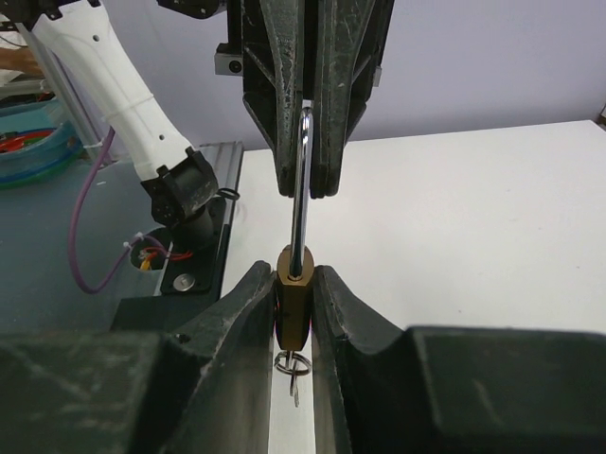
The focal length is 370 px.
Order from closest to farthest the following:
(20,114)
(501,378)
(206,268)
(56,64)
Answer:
(501,378)
(206,268)
(56,64)
(20,114)

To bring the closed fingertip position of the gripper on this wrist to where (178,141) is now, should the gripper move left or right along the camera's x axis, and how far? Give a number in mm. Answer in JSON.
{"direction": "left", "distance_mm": 149}

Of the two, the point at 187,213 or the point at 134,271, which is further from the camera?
the point at 134,271

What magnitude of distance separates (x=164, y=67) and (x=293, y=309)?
688 mm

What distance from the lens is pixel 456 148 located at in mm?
697

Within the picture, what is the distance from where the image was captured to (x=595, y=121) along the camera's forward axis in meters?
0.761

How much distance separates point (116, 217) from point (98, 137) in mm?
210

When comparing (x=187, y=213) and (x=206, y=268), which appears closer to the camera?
(x=187, y=213)

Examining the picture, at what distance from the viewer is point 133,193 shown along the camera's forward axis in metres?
0.687

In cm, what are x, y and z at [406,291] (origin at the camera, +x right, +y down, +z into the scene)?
(13.6, 8.7, 47.5)

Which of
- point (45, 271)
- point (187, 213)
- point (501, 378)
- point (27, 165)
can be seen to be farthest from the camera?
point (27, 165)

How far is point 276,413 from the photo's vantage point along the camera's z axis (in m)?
0.383

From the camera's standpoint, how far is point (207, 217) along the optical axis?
1.760 feet

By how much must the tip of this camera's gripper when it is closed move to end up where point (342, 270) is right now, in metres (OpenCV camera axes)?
(0.060, 0.046, 0.360)

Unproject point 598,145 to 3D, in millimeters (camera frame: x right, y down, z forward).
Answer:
(541, -143, 666)

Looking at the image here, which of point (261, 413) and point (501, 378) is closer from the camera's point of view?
point (501, 378)

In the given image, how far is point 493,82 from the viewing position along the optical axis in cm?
70.9

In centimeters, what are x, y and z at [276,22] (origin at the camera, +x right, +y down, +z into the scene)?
(-0.8, -6.4, 11.6)

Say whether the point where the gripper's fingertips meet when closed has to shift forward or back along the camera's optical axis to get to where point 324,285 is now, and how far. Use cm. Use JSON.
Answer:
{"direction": "back", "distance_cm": 3.7}

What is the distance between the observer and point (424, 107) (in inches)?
29.24

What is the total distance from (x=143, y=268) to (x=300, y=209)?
0.495m

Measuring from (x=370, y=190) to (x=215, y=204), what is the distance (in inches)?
10.32

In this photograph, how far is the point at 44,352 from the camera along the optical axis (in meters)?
0.032

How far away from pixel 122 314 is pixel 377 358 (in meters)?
0.517

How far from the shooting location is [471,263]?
0.497 m

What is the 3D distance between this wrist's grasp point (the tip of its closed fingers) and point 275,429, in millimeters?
292

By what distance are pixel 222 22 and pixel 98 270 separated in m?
0.453
